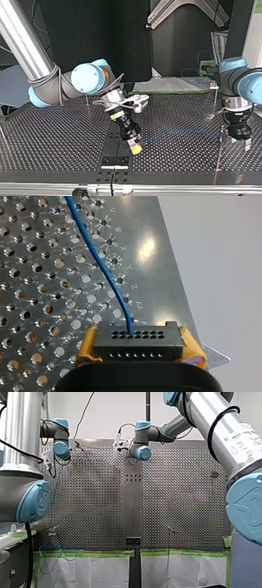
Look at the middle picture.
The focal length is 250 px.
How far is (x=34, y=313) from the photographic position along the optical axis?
0.22 m

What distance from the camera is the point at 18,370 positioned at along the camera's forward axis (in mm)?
215

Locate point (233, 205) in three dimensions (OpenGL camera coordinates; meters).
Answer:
(0.119, 0.103, -0.290)

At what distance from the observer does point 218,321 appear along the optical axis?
0.27 metres

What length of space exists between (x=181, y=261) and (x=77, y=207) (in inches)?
4.77

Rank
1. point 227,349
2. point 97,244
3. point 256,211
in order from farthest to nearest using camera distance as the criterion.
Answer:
point 256,211 → point 227,349 → point 97,244

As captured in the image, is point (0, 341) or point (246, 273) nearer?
point (0, 341)

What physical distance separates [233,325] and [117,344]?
20.6 cm

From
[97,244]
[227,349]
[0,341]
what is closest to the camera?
[0,341]

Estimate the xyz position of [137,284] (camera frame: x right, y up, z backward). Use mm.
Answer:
(6, 9, -243)

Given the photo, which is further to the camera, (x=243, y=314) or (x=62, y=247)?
(x=243, y=314)

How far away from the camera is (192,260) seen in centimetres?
27.3

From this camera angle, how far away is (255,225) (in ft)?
0.96

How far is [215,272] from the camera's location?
0.28 metres

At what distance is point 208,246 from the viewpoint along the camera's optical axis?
278 millimetres

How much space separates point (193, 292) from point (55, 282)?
0.14 m

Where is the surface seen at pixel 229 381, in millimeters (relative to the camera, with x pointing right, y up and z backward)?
(107, -95, -264)

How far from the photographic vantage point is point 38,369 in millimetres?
218

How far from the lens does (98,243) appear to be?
242 mm

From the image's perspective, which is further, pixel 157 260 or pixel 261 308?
pixel 261 308

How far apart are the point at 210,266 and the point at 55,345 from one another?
0.600ft

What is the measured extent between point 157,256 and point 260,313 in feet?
0.46

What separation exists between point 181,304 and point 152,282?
0.04 m
